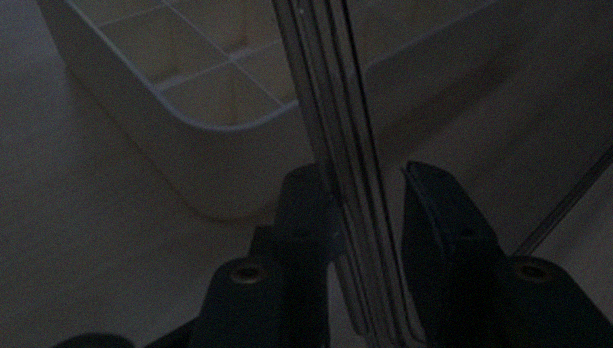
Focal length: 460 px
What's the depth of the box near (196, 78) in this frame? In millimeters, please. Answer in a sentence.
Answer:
The distance between the camera and the box near (196, 78) comes out to 236 mm.
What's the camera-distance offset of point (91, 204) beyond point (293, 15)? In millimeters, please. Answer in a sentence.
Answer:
Point (91, 204) sits deeper in the scene than point (293, 15), by 165 mm.
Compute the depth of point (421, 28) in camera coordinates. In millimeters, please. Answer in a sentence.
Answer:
Measured from the camera, point (421, 28) is 346 mm away.
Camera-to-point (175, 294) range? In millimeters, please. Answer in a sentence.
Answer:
The range from the camera to point (175, 294) is 214 mm.
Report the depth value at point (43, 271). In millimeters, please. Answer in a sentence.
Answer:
In this image, the depth of point (43, 271) is roughly 213 mm.
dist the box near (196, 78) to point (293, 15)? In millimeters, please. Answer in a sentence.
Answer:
A straight line from the box near (196, 78) to point (293, 15) would be 174 mm long.
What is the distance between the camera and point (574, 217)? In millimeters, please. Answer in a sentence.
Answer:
From the viewpoint of this photo, point (574, 217) is 275 mm away.
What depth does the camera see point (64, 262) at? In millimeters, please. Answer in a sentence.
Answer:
From where the picture was taken, point (64, 262) is about 217 mm away.
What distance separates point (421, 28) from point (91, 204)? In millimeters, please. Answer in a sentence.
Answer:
The real-world distance between point (421, 28) and point (91, 204) is approximately 261 mm.
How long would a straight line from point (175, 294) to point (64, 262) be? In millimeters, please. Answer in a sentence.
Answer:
The segment joining point (175, 294) and point (64, 262) has a length of 55 mm.
